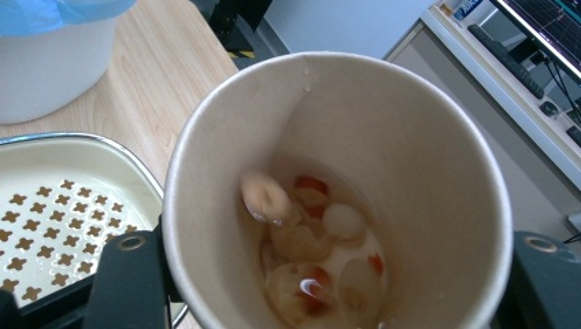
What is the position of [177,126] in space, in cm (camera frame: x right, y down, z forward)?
(-14.9, -5.0, 39.5)

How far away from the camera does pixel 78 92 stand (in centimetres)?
33.4

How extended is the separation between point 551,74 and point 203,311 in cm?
199.4

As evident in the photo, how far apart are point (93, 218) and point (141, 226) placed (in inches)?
1.14

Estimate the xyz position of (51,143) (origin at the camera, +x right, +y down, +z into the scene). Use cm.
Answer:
(-14.6, -1.3, 18.1)

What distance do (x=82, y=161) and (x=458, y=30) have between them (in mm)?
1390

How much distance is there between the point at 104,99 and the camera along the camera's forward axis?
361 mm

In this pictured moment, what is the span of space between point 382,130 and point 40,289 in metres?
0.19

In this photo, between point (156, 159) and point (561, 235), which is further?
point (561, 235)

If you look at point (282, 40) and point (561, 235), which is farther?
point (282, 40)

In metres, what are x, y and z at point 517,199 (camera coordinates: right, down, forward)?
(0.883, 0.137, 1.147)

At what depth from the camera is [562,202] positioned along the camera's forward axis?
1.06m

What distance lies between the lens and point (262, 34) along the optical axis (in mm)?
1845

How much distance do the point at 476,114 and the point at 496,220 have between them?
1.33 meters

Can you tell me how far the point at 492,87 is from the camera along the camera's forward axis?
3.547 feet

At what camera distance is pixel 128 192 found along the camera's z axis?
20.5 cm

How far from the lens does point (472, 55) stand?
112.1 centimetres

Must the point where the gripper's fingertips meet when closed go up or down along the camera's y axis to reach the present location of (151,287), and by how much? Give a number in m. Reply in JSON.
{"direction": "down", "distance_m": 0.017}

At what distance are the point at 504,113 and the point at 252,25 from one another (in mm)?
1232

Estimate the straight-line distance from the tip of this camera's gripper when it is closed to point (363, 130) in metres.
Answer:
0.03

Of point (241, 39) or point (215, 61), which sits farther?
point (241, 39)

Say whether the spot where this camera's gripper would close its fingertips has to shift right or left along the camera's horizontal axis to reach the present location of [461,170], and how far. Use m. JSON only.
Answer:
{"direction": "right", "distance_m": 0.035}

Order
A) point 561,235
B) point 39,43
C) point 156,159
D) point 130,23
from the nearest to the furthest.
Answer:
point 39,43
point 156,159
point 130,23
point 561,235

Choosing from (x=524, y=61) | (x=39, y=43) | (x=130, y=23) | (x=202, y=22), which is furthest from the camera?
(x=524, y=61)

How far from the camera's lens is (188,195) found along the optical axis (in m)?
0.07

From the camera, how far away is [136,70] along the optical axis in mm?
411

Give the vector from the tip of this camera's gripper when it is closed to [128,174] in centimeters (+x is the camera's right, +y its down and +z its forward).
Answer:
(-11.9, 0.1, 8.9)
